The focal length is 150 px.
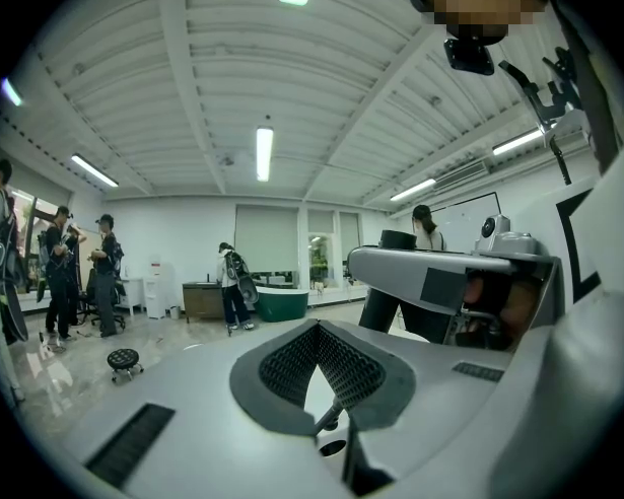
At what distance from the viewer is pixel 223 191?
116.92 inches

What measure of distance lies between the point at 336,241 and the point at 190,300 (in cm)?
362.0

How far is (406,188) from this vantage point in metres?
3.226

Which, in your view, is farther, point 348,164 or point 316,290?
point 316,290

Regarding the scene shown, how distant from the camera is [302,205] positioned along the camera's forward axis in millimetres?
3931

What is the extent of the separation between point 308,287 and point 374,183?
3006 millimetres

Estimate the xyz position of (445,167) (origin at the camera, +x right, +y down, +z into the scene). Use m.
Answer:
(2.803, -1.708, 2.349)

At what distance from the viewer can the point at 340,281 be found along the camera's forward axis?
4.047 m

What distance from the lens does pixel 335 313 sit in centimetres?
325.6

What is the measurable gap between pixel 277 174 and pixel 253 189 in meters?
0.768

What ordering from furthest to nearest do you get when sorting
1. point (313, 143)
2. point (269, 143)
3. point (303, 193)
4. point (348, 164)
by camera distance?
point (303, 193), point (348, 164), point (313, 143), point (269, 143)

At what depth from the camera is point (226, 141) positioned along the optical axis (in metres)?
1.832

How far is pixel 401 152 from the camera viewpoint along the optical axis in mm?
2158

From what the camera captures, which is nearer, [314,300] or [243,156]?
[243,156]

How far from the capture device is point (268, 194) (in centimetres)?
340.8

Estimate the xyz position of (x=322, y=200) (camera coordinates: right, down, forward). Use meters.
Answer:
(0.261, -1.280, 3.859)

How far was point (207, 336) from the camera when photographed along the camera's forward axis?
1.959m

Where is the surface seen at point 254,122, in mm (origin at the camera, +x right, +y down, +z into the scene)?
(-756, -1642, 1571)

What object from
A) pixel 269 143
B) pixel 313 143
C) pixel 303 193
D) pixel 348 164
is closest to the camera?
pixel 269 143

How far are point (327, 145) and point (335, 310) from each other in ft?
11.038

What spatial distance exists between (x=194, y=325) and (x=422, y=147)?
507.7 cm

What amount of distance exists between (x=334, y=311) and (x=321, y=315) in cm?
40.7

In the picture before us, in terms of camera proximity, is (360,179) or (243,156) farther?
(360,179)
